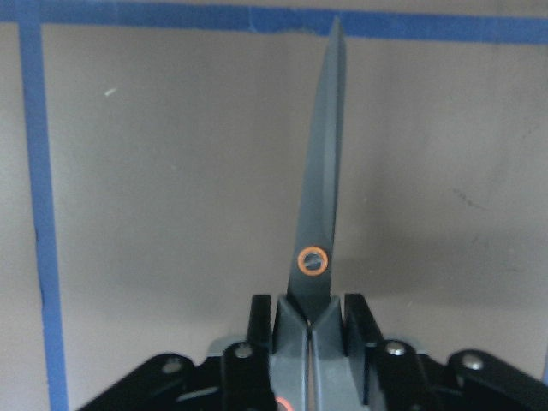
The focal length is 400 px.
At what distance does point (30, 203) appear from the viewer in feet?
0.640

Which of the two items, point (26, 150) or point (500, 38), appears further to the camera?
point (26, 150)

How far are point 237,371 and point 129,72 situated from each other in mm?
142

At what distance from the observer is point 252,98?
180mm

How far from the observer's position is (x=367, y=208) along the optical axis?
0.187 metres

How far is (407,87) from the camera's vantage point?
175mm

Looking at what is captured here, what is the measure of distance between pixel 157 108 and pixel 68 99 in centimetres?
4.3

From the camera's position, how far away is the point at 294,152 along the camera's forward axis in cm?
18.4

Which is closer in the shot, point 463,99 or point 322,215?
point 322,215

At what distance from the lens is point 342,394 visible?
0.132 m

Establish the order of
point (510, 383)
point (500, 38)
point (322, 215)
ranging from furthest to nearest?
1. point (500, 38)
2. point (322, 215)
3. point (510, 383)

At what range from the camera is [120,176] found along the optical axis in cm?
19.1

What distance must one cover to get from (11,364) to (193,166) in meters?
0.147

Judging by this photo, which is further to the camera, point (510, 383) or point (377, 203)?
point (377, 203)

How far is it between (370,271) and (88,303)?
0.143 m

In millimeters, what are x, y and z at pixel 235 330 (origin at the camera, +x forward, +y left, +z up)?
(202, 21, -64)

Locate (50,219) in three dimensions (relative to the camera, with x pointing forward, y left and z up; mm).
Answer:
(196, 112, -7)

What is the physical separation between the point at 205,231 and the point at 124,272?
1.84 inches

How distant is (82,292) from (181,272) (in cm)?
5.3

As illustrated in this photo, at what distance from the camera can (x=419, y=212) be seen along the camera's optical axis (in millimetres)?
186

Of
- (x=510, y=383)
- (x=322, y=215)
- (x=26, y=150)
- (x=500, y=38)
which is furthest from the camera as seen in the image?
(x=26, y=150)

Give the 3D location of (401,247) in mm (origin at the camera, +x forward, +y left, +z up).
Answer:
(189, -59, -20)

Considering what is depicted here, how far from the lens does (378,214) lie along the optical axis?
18.7cm
